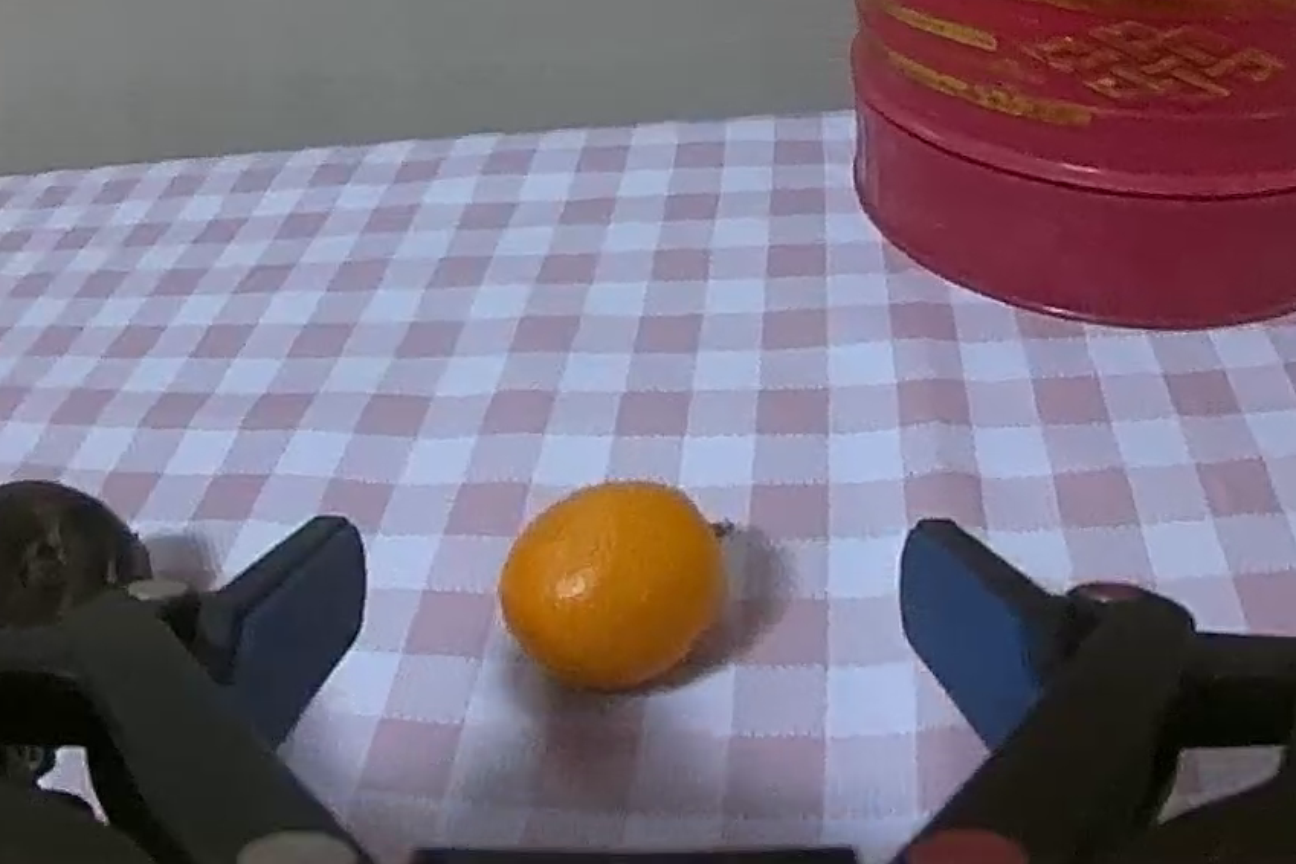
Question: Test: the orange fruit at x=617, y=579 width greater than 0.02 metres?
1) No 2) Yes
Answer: 2

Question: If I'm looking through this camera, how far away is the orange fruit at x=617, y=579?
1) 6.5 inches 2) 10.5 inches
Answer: 1

